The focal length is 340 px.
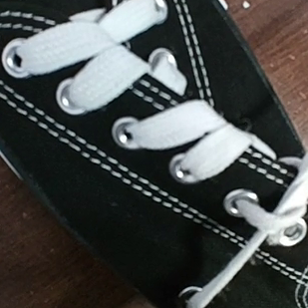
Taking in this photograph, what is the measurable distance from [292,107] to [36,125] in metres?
0.11

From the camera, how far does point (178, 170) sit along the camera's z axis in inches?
3.24

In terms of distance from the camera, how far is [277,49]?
0.14 meters

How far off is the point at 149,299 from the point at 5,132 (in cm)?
6.2

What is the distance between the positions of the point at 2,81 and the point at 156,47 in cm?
4.3

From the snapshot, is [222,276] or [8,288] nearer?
[222,276]

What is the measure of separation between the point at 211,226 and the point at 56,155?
0.148ft

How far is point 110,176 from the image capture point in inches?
3.30

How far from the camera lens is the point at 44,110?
79 millimetres

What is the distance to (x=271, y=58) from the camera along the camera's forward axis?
136 mm

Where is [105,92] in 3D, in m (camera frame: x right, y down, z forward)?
(-0.011, -0.014, 0.076)

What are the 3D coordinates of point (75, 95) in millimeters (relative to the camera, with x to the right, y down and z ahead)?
(-18, -14, 76)

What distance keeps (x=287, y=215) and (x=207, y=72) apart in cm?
4.9

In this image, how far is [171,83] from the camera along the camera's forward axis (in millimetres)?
85

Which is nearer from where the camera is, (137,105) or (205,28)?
(137,105)

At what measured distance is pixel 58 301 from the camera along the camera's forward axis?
11.5 centimetres

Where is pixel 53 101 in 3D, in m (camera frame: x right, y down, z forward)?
(-0.024, -0.013, 0.078)

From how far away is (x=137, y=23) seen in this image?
85 millimetres

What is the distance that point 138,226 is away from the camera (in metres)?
0.09

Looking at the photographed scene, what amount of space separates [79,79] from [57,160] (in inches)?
0.86

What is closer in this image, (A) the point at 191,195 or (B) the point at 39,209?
(A) the point at 191,195
